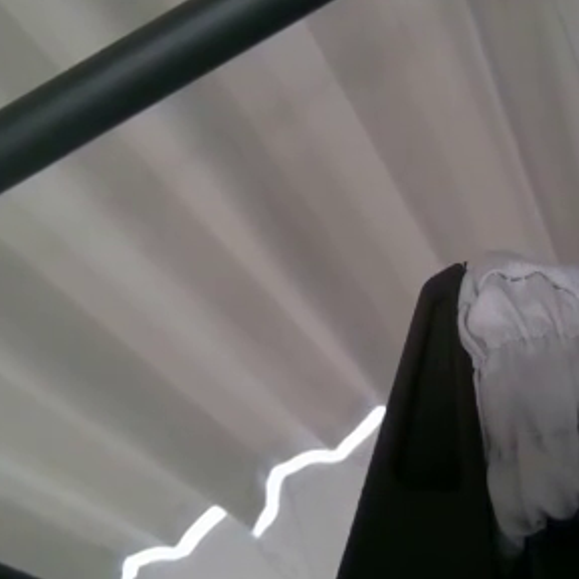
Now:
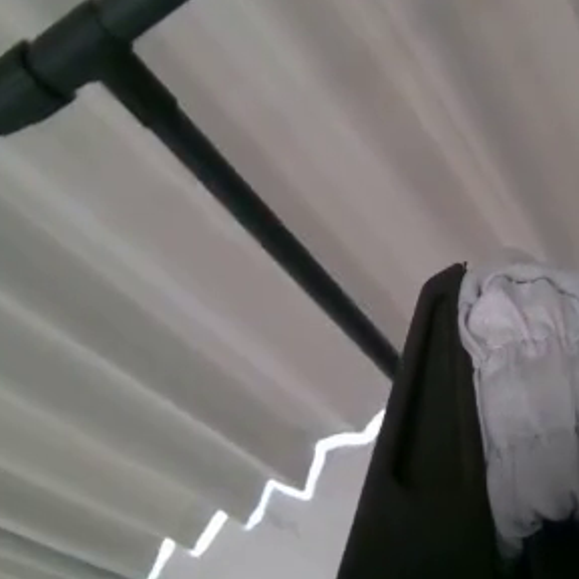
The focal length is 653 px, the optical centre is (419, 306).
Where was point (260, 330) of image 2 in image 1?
[41, 462]
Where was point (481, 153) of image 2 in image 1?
[283, 273]
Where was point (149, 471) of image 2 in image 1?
out of view
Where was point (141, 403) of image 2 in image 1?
out of view
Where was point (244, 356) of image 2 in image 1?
[24, 490]
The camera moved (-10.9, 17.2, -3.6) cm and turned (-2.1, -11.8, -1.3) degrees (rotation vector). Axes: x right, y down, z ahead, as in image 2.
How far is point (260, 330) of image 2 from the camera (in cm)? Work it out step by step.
Match in image 1: (41, 462)
Lens distortion: small
Corrected for the turn = (41, 462) rotated by (2.1, 11.8, 1.3) degrees = (203, 418)
Shift in y = 418 - 330 = 88 px
Pixels from centre = 418 - 306 = 112 px
Depth = (focal length · move down - pixels from centre · move ahead) / shift = (653 · 17.2 - 112 · (-3.6)) / 88 = (11231.6 - (-403.2)) / 88 = 11634.8 / 88 = 132.2 cm
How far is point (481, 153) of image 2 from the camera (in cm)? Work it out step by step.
Match in image 1: (283, 273)
Lens distortion: small
Corrected for the turn = (283, 273) rotated by (2.1, 11.8, 1.3) degrees = (420, 248)
Shift in y = 248 - 153 = 95 px
Pixels from centre = 248 - 306 = -58 px
Depth = (focal length · move down - pixels from centre · move ahead) / shift = (653 · 17.2 - (-58) · (-3.6)) / 95 = (11231.6 - 208.8) / 95 = 11022.8 / 95 = 116.0 cm
